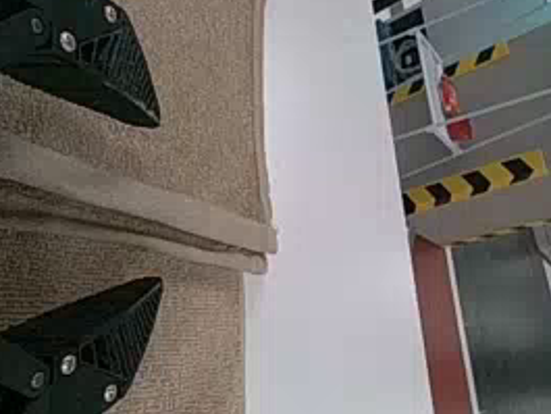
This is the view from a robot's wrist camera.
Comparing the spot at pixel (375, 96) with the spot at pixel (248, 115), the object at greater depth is the spot at pixel (375, 96).
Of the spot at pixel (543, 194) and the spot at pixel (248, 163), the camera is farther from the spot at pixel (543, 194).
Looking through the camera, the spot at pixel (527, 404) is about 342.1 centimetres away.
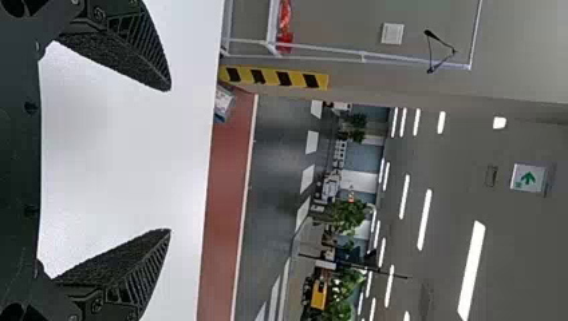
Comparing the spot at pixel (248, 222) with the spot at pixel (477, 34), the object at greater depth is the spot at pixel (248, 222).
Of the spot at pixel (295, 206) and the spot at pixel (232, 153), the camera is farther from the spot at pixel (295, 206).
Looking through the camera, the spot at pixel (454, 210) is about 441.0 centimetres away.
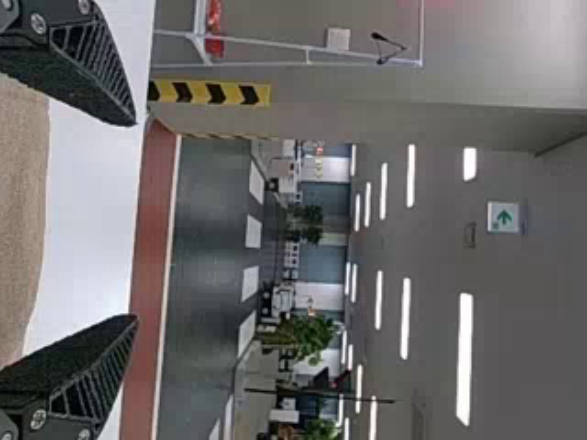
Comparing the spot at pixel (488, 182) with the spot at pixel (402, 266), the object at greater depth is the spot at pixel (402, 266).
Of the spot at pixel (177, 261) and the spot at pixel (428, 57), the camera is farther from the spot at pixel (177, 261).
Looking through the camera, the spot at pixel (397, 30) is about 217.4 centimetres away.
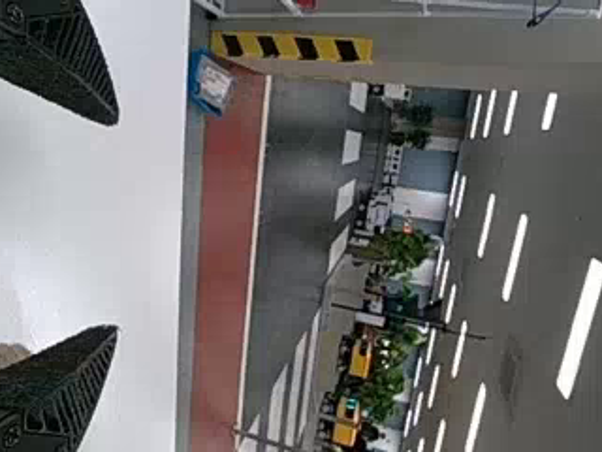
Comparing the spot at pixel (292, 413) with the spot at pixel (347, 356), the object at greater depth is the spot at pixel (347, 356).
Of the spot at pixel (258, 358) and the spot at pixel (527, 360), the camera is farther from the spot at pixel (527, 360).
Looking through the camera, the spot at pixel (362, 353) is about 958.9 centimetres away.
